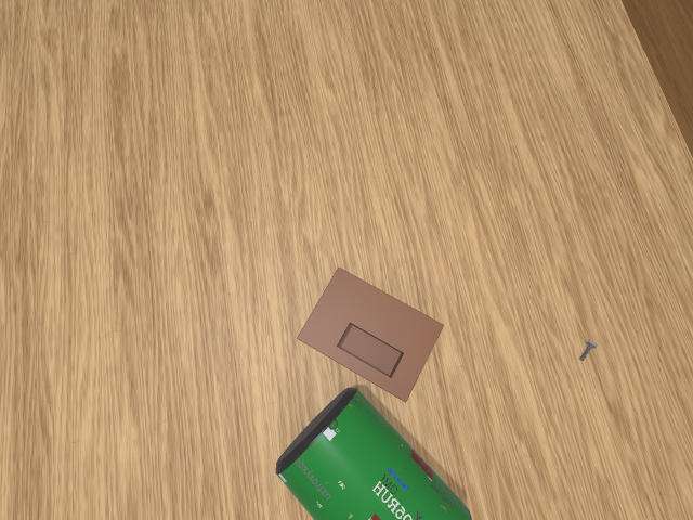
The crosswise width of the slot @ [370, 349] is 2.1cm.
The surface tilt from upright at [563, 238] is 90°.
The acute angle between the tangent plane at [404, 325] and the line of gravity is 90°.
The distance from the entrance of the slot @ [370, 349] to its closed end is 1.7cm.
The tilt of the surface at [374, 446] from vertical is 52°.
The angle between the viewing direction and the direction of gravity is 14°.
